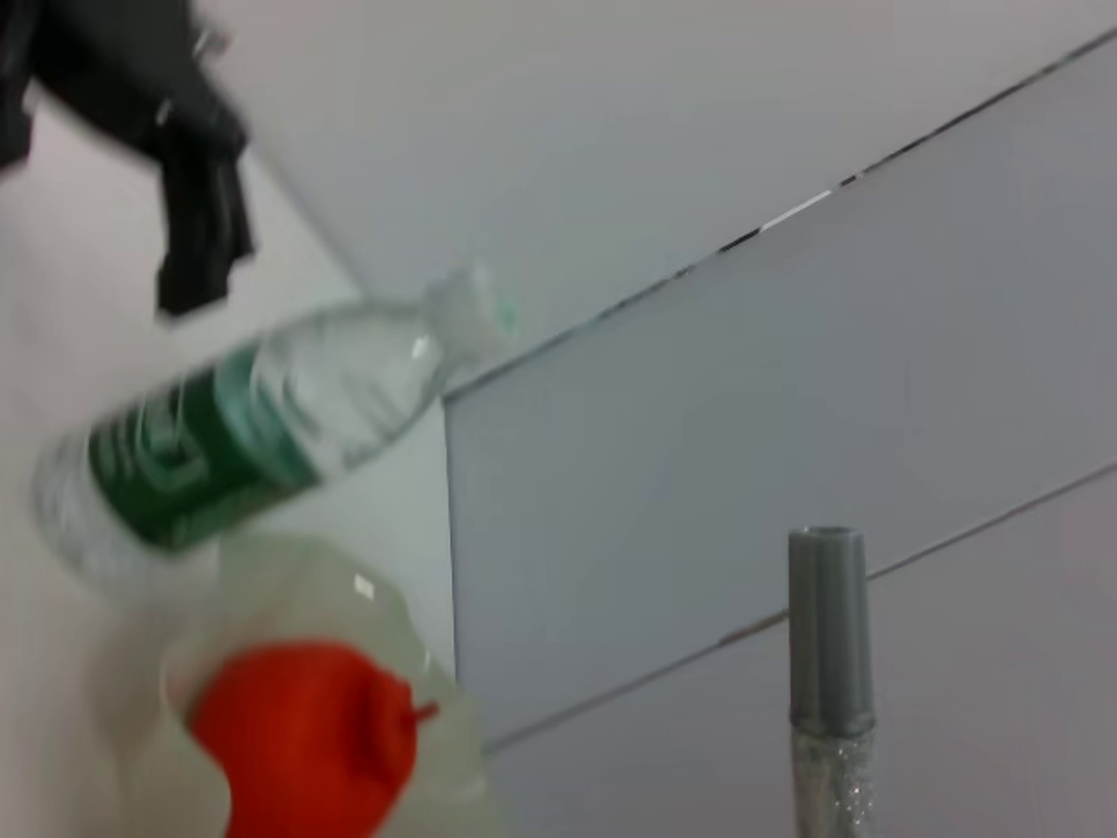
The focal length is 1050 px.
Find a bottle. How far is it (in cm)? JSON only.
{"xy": [301, 405], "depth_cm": 35.7}
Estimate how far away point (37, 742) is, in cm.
32.7
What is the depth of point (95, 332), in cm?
47.5
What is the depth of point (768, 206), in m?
0.864
